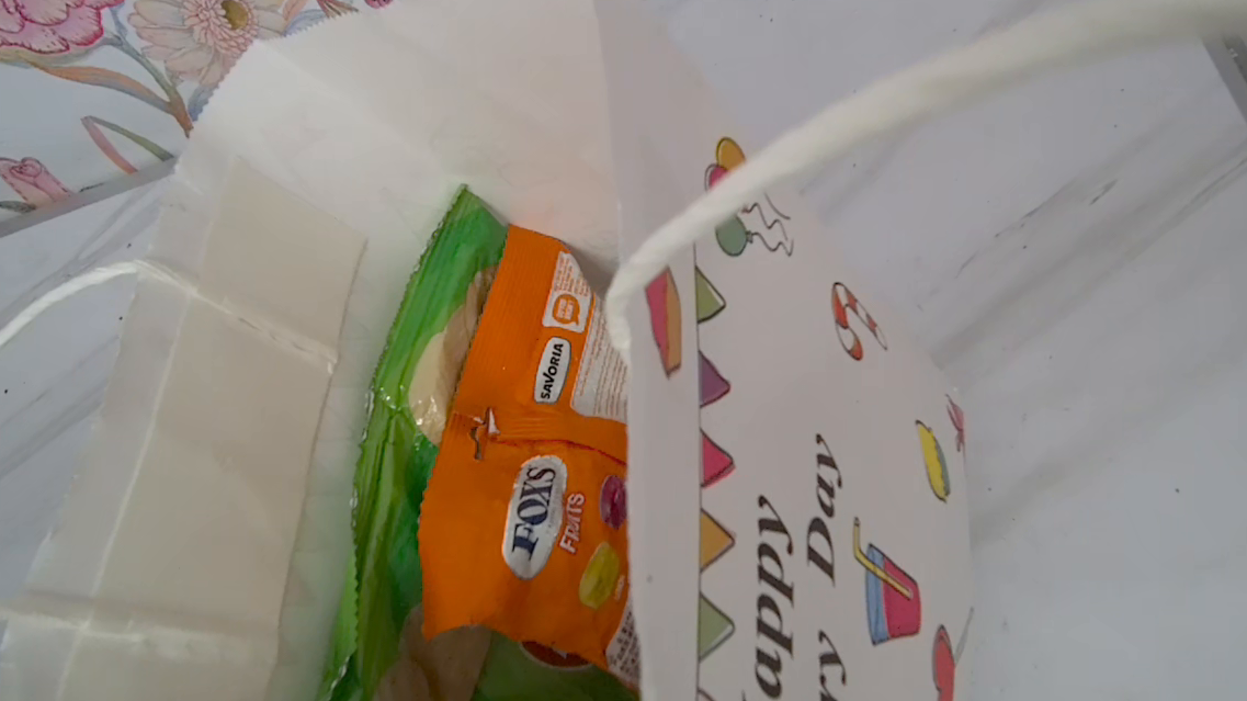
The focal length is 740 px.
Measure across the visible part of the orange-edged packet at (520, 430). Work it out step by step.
Actual size ~ 12.7 cm
Edges: (512, 228), (530, 644)
Size in pixels = sqrt((530 - 512)**2 + (644 - 228)**2) = 416 px
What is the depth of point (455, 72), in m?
0.187
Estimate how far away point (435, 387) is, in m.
0.227
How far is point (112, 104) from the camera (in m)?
0.595
